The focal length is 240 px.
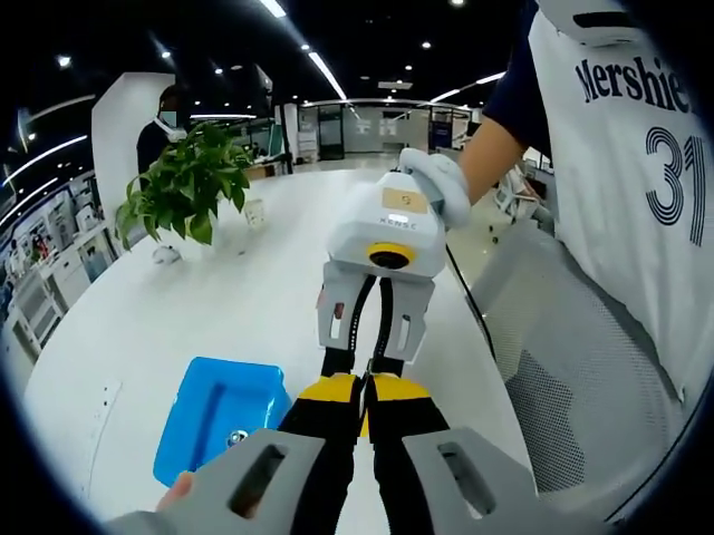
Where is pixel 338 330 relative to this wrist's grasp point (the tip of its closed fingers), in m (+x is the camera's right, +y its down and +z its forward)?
(-0.020, -0.014, 0.049)

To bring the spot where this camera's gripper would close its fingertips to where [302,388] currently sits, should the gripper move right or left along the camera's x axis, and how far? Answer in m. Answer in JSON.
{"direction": "left", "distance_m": 0.073}

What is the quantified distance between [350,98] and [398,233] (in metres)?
6.86

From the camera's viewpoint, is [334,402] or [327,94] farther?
[327,94]

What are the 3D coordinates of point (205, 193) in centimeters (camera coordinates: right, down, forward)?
(-33.8, -16.4, 41.1)

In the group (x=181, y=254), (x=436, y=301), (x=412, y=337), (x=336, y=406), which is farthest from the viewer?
(x=181, y=254)

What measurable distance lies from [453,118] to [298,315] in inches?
268.97

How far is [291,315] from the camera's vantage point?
357mm

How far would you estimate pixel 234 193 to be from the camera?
48.5 centimetres

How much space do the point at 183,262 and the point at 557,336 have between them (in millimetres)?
810

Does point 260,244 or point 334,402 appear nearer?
point 334,402

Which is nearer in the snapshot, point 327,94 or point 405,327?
point 405,327

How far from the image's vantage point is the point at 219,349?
0.949 ft

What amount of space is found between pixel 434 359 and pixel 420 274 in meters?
0.18

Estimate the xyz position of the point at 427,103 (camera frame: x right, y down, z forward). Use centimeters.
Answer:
(180.3, -451.7, 505.8)

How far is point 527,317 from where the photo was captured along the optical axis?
0.27 meters

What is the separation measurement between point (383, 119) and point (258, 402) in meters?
6.71

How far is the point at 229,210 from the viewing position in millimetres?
905

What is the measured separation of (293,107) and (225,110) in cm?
198.6

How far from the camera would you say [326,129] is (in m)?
5.62

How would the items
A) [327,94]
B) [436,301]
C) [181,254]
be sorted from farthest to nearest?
[327,94]
[181,254]
[436,301]

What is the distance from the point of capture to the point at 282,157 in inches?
60.44

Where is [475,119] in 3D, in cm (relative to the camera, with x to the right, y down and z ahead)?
(309.5, -404.6, 488.5)

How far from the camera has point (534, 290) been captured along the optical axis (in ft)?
0.86

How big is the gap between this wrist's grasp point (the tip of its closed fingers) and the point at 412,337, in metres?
0.06

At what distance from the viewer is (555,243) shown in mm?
240

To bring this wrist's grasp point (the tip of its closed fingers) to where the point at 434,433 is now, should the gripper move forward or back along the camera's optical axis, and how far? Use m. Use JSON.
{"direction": "back", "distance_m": 0.060}
